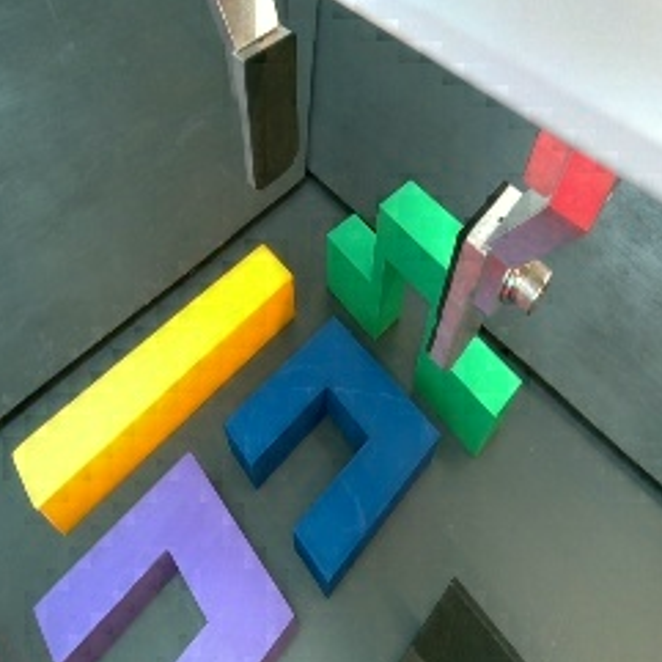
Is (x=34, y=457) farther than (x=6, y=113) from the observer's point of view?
No

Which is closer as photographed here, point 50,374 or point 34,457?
point 34,457

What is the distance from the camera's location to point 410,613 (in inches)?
10.07

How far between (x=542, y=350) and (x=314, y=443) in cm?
17.9

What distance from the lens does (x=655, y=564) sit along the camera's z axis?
0.271 meters

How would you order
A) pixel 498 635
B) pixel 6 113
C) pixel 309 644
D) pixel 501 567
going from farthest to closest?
pixel 6 113
pixel 501 567
pixel 309 644
pixel 498 635

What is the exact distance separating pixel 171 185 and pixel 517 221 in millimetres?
319

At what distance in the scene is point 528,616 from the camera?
0.256 metres

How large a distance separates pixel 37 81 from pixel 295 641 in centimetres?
33.2

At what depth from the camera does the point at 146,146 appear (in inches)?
13.55

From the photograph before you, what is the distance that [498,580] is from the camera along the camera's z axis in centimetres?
26.5

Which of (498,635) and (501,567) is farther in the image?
(501,567)

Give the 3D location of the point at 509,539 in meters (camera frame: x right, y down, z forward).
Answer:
(0.115, 0.101, 0.277)

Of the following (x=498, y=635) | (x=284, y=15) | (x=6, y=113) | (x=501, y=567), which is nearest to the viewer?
(x=498, y=635)

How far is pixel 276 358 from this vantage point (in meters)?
0.338

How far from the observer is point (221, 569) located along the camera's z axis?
23.6 centimetres

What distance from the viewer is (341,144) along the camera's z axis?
1.358 ft

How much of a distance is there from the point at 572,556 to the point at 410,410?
122 mm

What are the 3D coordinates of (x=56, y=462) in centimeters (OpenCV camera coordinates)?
(-16.6, 6.0, 25.5)

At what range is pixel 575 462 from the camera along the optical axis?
0.302 meters

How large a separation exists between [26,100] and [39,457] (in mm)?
189

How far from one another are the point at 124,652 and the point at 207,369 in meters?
0.136

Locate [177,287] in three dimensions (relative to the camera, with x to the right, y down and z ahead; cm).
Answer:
(-13.3, -2.9, 37.0)
